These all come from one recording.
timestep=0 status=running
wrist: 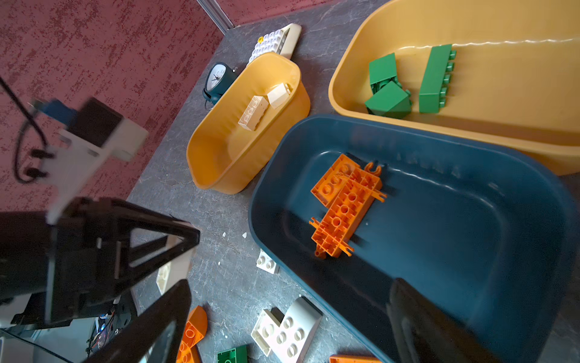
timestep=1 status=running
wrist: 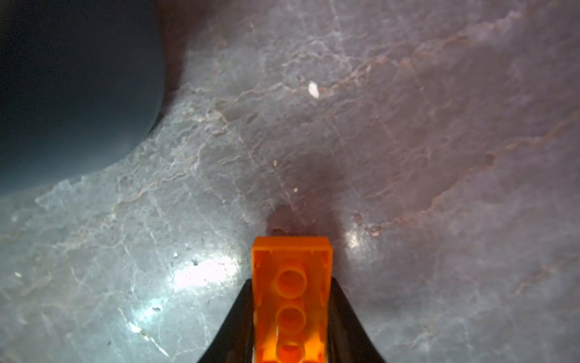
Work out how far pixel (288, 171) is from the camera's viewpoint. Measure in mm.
89
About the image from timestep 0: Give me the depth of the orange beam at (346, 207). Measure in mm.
235
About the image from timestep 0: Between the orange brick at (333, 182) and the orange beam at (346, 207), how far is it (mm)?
42
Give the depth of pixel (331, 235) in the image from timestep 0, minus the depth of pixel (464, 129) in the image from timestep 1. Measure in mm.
147
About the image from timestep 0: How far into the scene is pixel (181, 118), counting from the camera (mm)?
643
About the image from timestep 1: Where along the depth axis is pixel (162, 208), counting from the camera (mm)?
93
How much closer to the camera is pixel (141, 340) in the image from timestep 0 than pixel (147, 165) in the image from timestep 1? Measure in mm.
26
